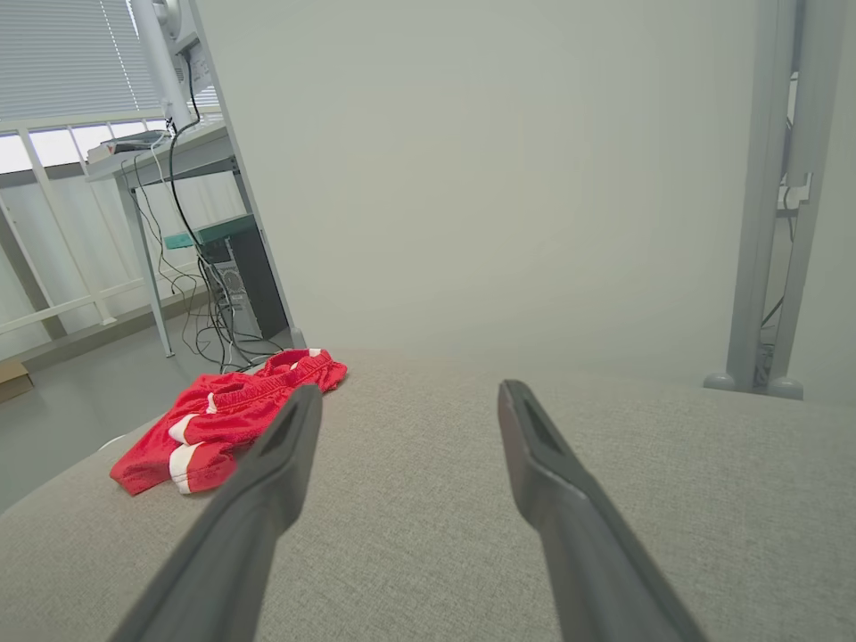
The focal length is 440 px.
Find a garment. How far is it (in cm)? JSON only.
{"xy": [219, 417], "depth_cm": 39.0}
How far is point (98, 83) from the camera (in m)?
2.086
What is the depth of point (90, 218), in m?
2.125
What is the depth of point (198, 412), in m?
0.440
